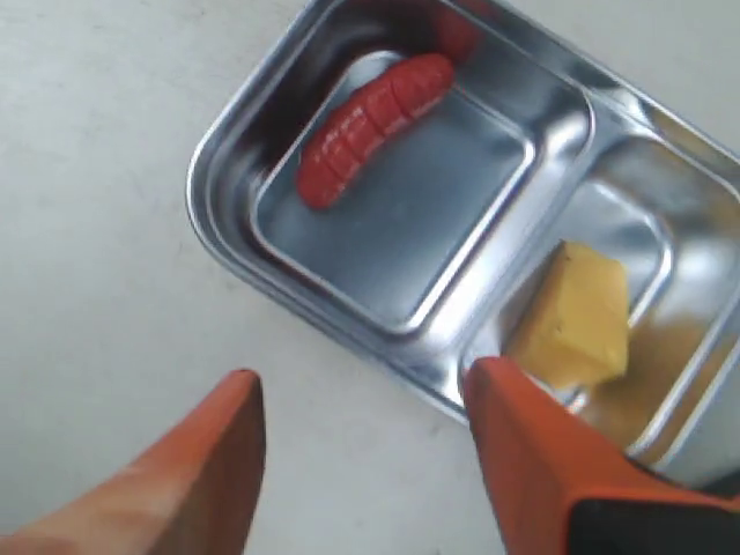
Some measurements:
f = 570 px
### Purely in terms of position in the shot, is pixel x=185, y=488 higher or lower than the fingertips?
In the shot, pixel x=185, y=488 appears lower than the fingertips.

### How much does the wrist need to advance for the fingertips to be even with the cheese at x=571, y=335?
Something like 10.4 centimeters.

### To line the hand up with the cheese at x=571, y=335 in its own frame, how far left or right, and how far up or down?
It's 8.2 centimeters right and 3.9 centimeters down.

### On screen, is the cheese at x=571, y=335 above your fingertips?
Yes.

